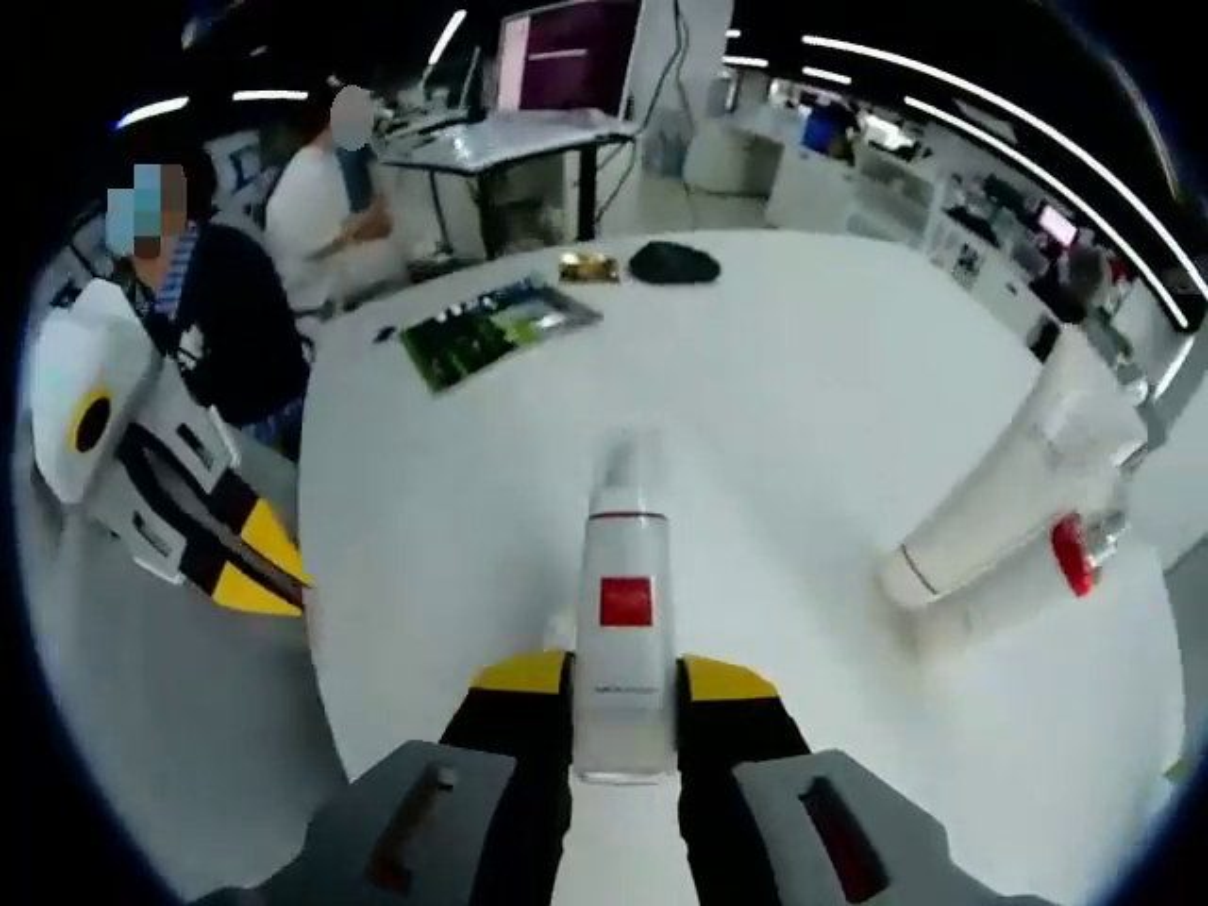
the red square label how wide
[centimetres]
1.4 centimeters
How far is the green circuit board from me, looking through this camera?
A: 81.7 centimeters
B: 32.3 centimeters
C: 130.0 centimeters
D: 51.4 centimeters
B
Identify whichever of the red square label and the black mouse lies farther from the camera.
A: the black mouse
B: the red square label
A
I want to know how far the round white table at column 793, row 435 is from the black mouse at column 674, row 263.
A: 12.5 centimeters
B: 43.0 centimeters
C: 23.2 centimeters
C
